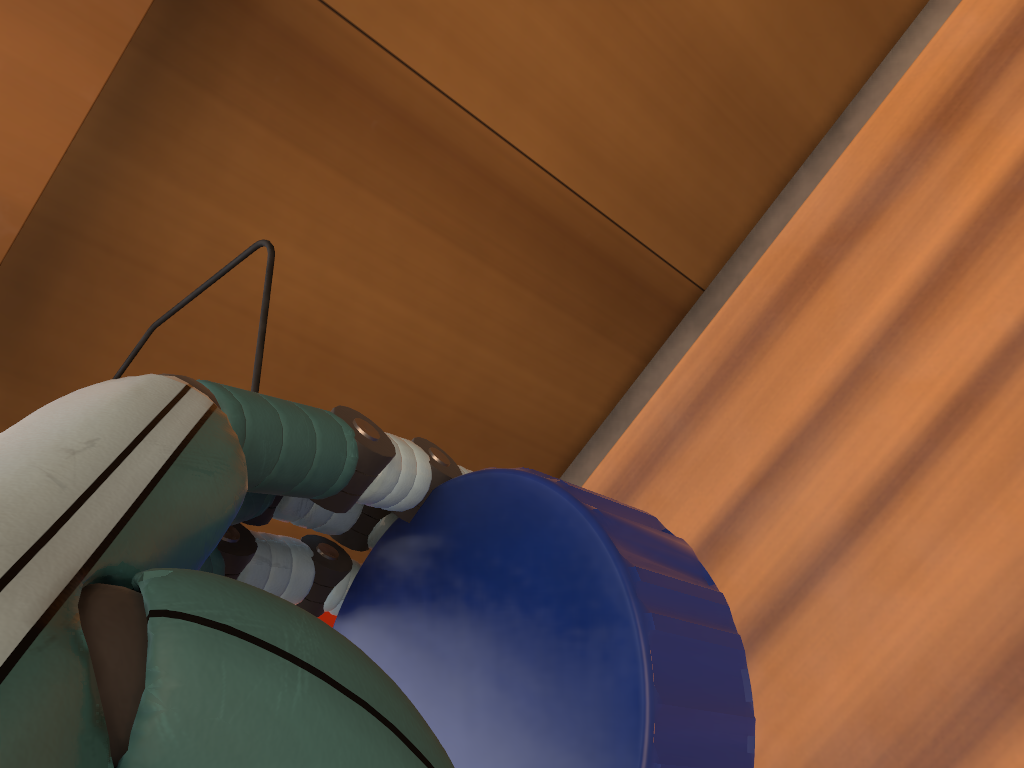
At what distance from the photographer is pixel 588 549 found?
5.29 inches

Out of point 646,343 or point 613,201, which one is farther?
point 646,343

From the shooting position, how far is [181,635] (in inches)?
2.92

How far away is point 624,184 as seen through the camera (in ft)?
4.257

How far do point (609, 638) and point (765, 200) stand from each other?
4.614 feet

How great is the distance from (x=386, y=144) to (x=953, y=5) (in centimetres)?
88.8

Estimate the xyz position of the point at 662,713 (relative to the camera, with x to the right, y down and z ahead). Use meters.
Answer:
(0.020, 0.044, 0.120)

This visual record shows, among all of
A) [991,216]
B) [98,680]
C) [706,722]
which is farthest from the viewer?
[991,216]

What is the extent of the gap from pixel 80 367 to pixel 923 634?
102.6 cm

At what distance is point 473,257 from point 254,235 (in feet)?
0.992

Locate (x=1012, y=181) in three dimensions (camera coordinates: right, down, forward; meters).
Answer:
(0.185, -0.075, 0.332)

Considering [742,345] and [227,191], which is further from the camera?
[227,191]

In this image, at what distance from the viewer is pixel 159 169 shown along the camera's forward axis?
1.004 meters

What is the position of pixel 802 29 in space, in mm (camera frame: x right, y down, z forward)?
(419, -511, 1296)

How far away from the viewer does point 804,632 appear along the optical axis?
326 mm

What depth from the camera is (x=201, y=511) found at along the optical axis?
0.097 metres

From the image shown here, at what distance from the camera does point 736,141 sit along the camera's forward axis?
4.423 feet

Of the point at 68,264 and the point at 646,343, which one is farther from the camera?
the point at 646,343

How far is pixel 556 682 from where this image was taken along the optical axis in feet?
0.428

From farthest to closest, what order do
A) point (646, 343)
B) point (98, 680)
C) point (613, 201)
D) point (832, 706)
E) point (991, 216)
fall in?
1. point (646, 343)
2. point (613, 201)
3. point (991, 216)
4. point (832, 706)
5. point (98, 680)

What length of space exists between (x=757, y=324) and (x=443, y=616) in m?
0.272

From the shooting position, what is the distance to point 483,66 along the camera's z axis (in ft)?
3.643

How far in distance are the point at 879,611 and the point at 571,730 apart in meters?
0.221
